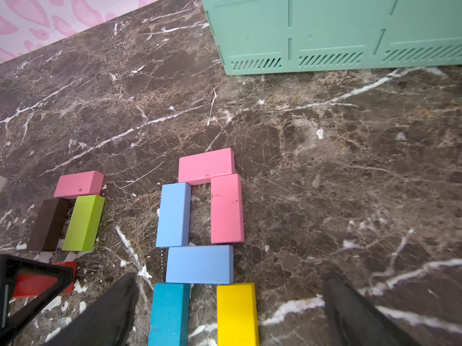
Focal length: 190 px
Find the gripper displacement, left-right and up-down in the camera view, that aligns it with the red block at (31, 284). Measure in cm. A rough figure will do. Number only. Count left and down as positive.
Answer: [21, 10]
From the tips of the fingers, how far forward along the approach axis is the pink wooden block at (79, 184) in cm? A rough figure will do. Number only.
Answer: 15
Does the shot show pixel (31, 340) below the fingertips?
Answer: yes
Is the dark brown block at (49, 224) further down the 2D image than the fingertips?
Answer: no
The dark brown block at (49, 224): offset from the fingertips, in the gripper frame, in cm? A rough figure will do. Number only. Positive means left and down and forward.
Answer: [22, 7, 12]
